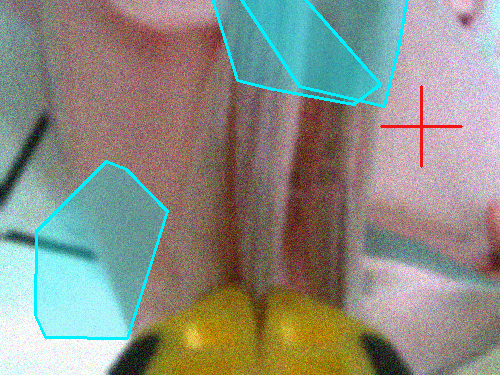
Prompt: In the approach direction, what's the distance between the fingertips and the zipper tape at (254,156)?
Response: 1.6 cm

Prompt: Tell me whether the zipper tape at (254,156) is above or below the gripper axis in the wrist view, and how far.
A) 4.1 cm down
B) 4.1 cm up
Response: B) 4.1 cm up

